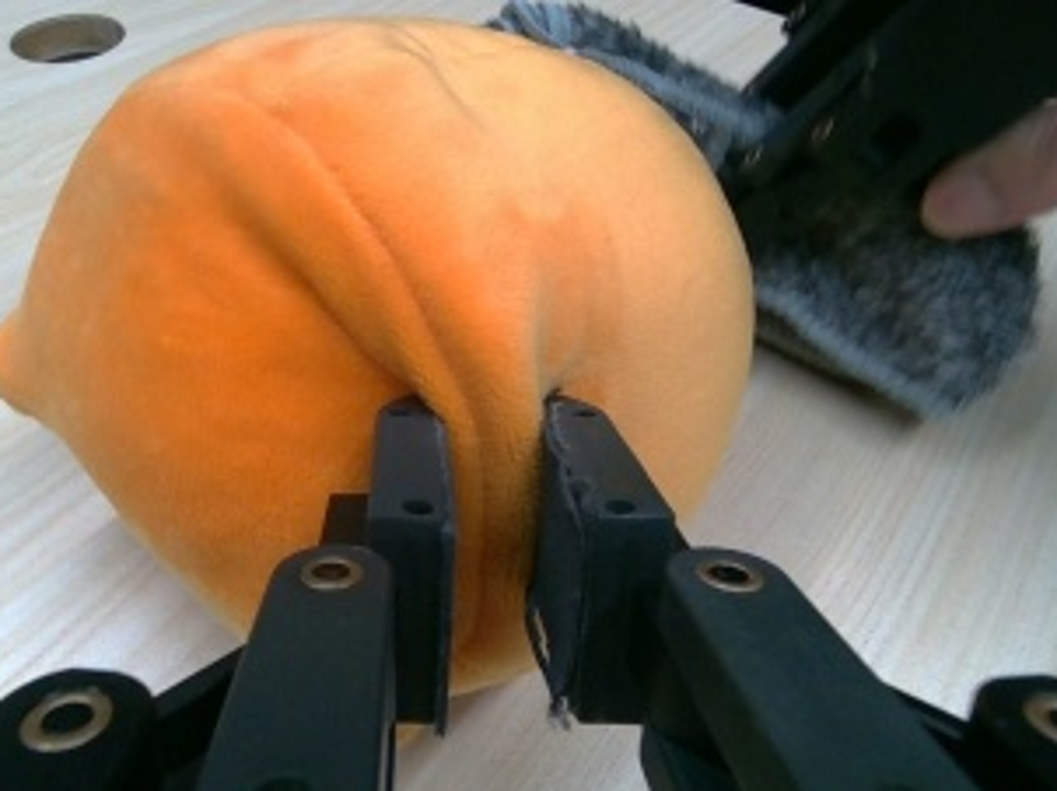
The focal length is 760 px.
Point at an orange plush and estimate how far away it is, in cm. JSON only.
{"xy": [386, 211], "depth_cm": 9.2}
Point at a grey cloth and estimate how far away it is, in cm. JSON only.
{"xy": [897, 306], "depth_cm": 18.3}
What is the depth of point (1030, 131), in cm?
14.6
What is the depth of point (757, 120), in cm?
18.3
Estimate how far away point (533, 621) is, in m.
0.097
